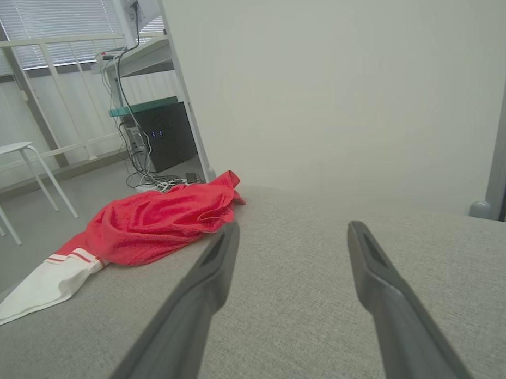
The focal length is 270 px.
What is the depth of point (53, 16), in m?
1.93
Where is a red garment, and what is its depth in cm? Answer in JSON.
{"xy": [161, 232], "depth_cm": 34.3}
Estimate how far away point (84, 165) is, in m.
2.28
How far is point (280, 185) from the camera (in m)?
0.93
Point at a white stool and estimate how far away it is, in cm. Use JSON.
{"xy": [18, 146], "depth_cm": 128.5}
